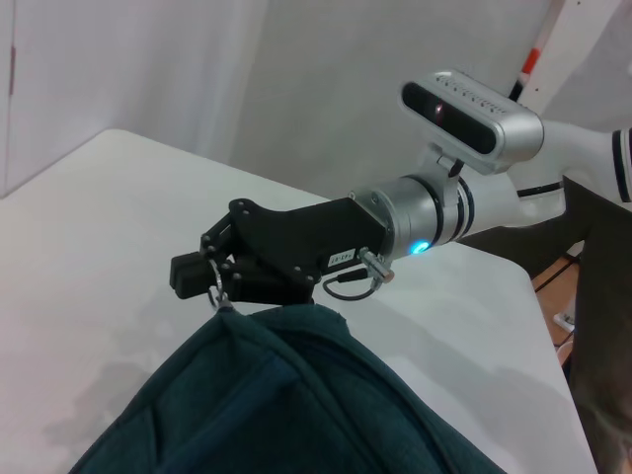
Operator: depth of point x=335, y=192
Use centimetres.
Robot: Around 191.1 cm.
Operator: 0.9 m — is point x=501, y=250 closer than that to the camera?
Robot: No
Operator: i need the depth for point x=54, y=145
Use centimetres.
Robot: Point x=54, y=145 sits about 65.5 cm away.
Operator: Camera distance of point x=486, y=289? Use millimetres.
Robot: 736 mm or so.
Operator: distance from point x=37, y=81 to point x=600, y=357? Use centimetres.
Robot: Around 90.3 cm, point to point.
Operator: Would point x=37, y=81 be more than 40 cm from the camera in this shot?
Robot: Yes
